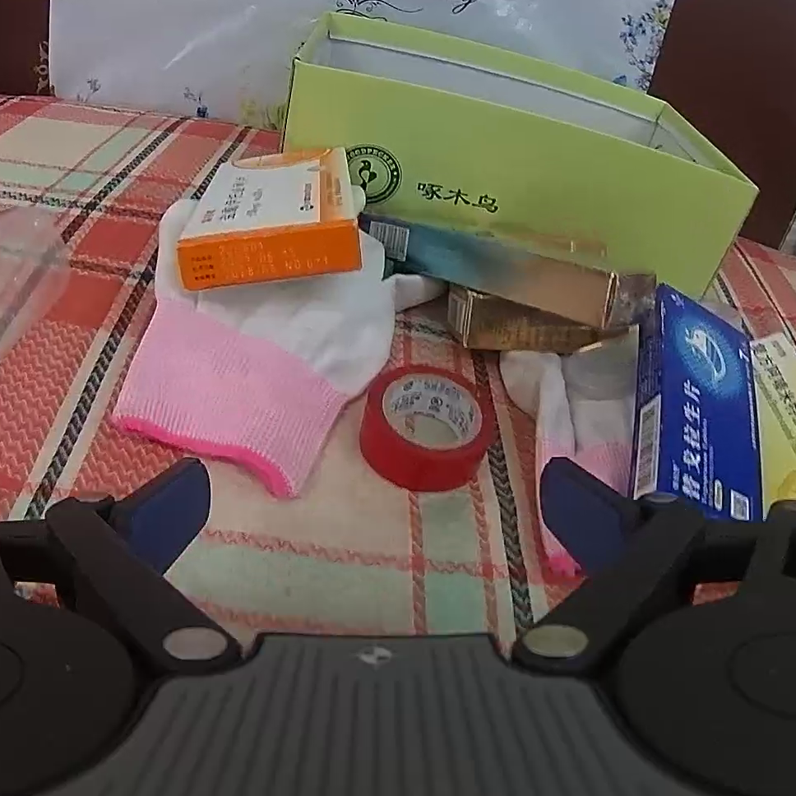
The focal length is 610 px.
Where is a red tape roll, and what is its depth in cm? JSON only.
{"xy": [425, 429], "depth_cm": 21.1}
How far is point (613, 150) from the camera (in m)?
0.30
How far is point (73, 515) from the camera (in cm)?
8.7
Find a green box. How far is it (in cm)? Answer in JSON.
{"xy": [457, 132], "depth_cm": 30.1}
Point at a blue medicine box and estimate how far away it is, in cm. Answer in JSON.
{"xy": [695, 426], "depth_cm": 19.6}
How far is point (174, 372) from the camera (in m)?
0.20
